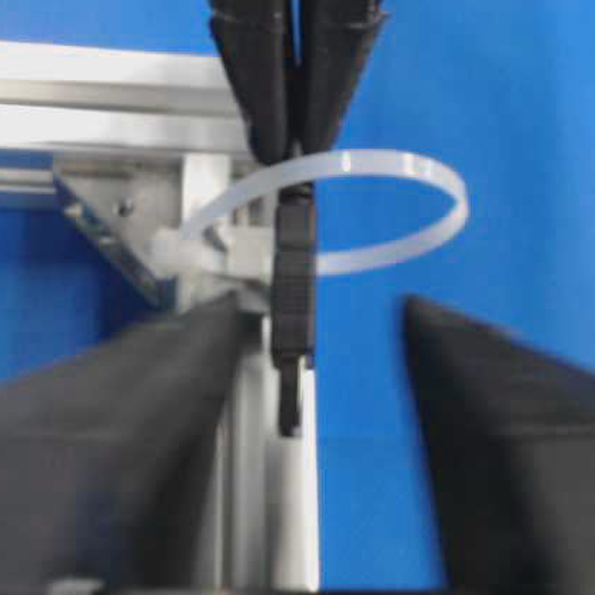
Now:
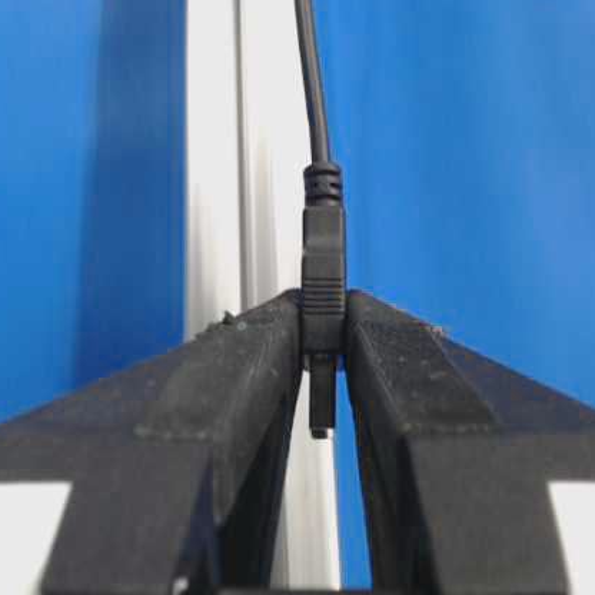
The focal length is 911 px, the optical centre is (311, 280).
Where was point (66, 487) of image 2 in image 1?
on the gripper
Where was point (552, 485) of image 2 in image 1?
on the gripper
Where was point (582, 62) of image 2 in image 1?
out of view
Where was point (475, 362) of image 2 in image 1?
on the gripper
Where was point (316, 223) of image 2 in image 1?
moved
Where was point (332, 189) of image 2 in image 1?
moved
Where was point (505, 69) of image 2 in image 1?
out of view
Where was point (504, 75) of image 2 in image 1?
out of view
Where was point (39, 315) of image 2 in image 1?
out of view
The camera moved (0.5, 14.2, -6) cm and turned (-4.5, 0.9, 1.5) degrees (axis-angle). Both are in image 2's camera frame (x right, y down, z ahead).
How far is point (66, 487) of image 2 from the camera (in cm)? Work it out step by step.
Match in image 1: it moves with the camera, so can't triangulate
Estimated depth: about 6.9 cm
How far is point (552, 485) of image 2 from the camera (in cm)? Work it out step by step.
Match in image 1: it moves with the camera, so can't triangulate
Estimated depth: about 6.8 cm
